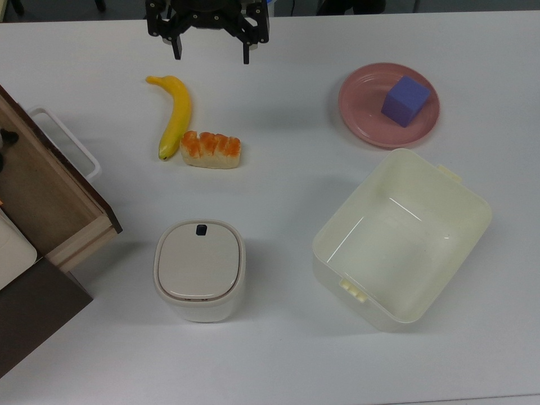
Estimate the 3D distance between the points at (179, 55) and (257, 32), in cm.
11.9
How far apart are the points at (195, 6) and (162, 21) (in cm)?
9.8
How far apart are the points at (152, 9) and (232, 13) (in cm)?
9.5
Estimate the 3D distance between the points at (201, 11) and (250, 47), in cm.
10.7
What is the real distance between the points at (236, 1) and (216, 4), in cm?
3.7
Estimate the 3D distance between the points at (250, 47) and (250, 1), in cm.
7.2
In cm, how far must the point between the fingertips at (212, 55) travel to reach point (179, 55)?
4.4
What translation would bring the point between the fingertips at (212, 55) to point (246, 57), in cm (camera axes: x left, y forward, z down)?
-4.7, -1.5, 0.7
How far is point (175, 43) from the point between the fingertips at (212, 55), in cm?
5.4
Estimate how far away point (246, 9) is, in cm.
59.8
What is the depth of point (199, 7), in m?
0.555
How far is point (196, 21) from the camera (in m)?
0.599
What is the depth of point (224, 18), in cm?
59.9
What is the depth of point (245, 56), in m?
0.665
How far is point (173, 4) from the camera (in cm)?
58.8
